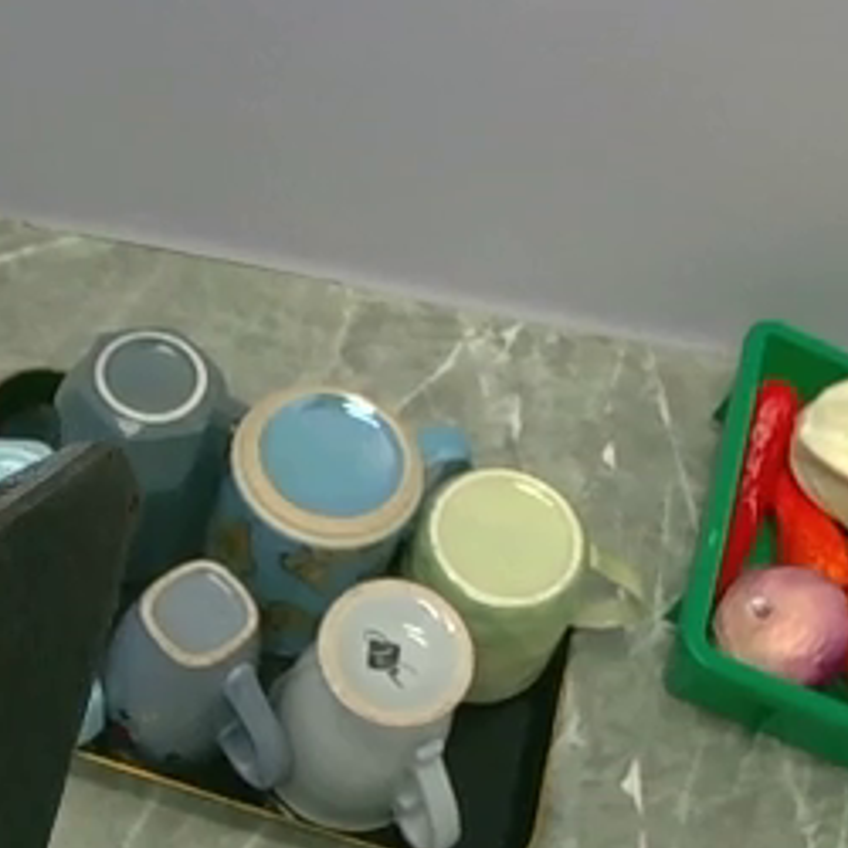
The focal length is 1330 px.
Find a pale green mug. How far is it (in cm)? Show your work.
Pixel: (503, 551)
Endpoints: (459, 480), (556, 647)
Span in pixels = √((556 − 459)² + (647 − 480)²) = 193 px
True span ≈ 8.9 cm
Distance = focal length × true span / span in pixels = 1330 × 8.9 / 193 = 61.3 cm
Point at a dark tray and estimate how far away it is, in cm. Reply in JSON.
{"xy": [496, 744], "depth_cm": 64.2}
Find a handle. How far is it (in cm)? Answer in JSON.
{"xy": [256, 744], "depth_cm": 54.9}
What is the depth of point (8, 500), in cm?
12.3
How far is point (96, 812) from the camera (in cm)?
56.7
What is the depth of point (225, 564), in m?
0.593
